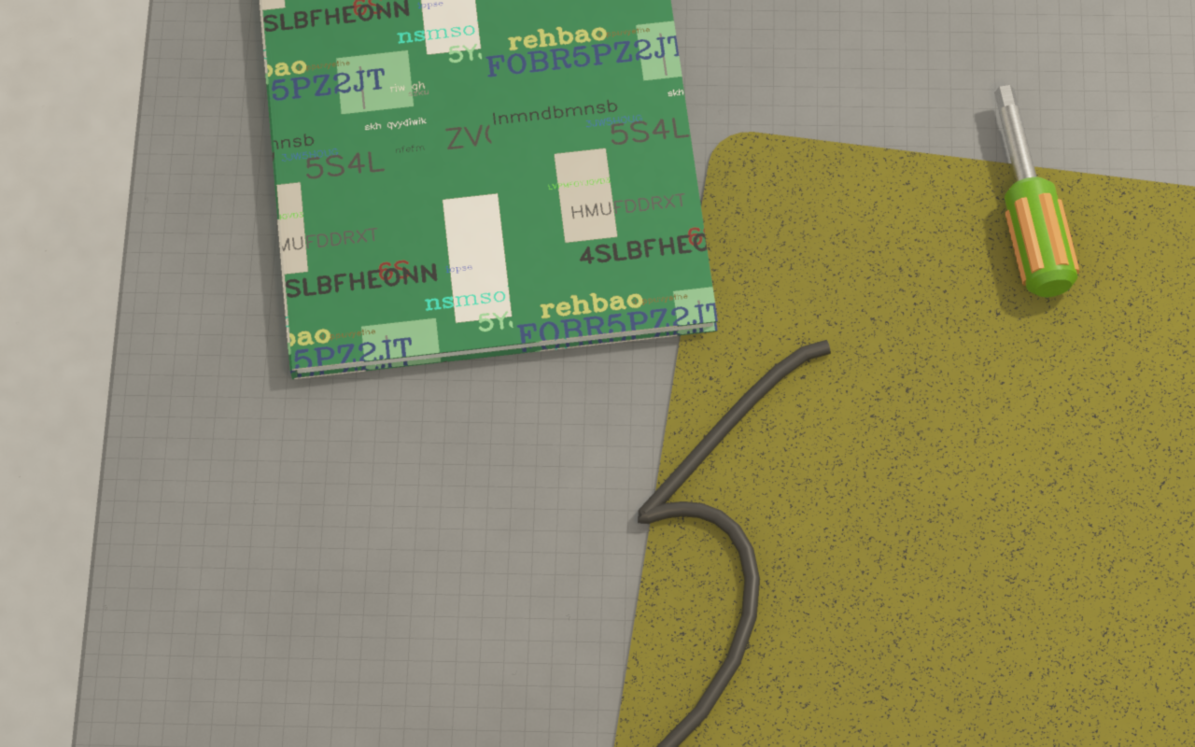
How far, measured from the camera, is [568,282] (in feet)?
4.375

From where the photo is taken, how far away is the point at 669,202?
1348 mm

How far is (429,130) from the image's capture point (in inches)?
53.75

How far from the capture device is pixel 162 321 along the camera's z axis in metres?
1.342

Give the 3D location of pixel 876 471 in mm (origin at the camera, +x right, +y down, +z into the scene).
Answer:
(109, 38, 1305)

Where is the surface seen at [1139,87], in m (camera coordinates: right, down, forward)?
(0.224, -0.118, 1.378)

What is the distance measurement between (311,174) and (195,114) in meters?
0.062

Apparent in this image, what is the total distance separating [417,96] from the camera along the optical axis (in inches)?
54.03

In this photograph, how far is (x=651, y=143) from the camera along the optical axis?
1.360 m

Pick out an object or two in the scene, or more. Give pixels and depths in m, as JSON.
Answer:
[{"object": "screwdriver", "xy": [1034, 212], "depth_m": 1.328}]

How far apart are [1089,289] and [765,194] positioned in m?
0.137

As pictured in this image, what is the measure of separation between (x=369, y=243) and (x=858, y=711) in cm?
27.5

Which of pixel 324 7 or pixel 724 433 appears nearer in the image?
pixel 724 433

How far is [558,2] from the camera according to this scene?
1.390 meters

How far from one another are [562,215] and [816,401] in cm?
12.9

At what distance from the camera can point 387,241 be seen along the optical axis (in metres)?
1.343
